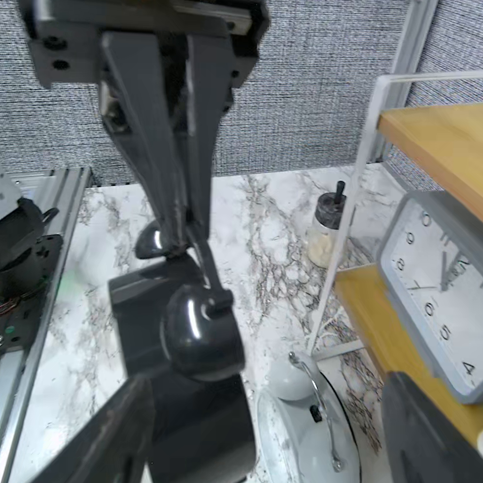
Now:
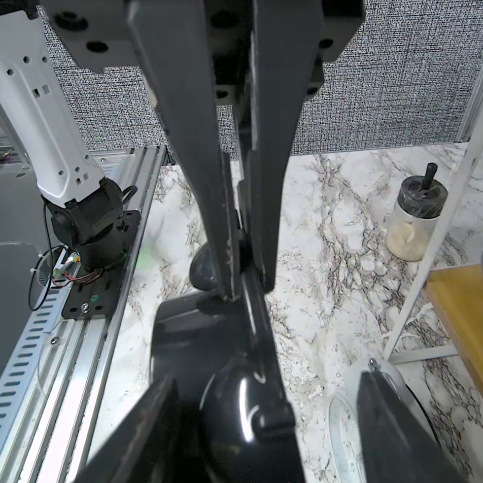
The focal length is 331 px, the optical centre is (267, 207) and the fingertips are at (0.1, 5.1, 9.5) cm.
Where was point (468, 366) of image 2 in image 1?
[369, 352]
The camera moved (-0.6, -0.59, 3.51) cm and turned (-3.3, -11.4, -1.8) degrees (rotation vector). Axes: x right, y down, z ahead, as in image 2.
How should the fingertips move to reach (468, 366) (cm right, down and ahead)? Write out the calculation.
Match in image 1: (369, 352)
Lens distortion: small
Corrected for the turn = (369, 352) rotated by (3.3, 11.4, 1.8) degrees = (438, 345)
Parallax in x = 438 - 468 = -30 px
Pixels from centre = 438 - 267 = 171 px
Depth = (focal length * move right - pixels from centre * move ahead) / parallax = (331 * (-0.6) - 171 * 3.51) / (-30) = (-198.6 - 600.21) / (-30) = -798.81 / (-30) = 26.6 cm
Right of the camera ≈ 16.2 cm
Down from the camera ≈ 12.0 cm
Offset = (right, down, depth) - fingertips = (16.2, 12.0, 26.6) - (0.1, 5.1, 9.5) = (16.1, 6.9, 17.1) cm
Would closing now pinch that exact spot? no
